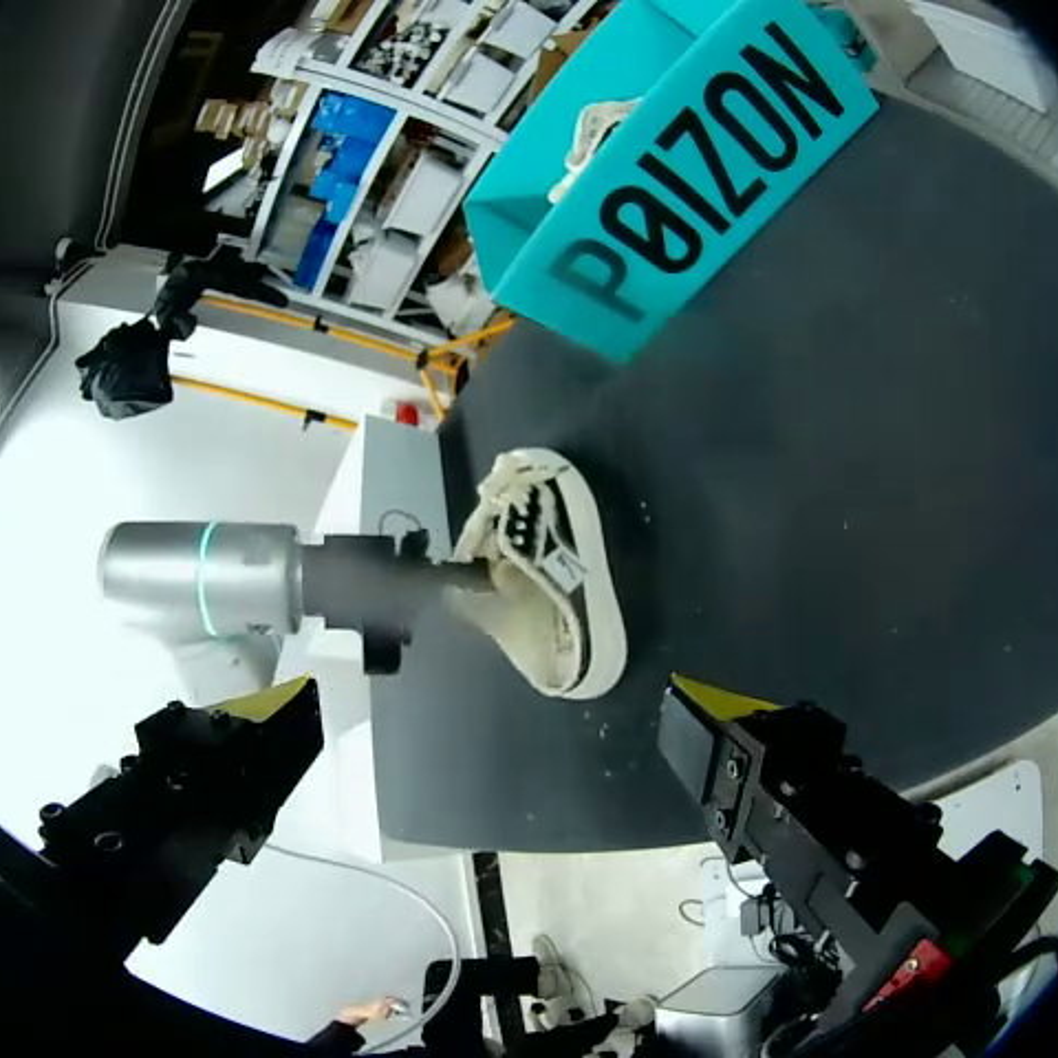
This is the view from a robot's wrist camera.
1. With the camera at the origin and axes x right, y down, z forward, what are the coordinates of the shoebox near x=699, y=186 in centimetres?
(15.7, -25.9, 26.3)
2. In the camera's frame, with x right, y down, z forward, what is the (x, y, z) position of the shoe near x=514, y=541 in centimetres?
(1.6, 1.4, 38.5)
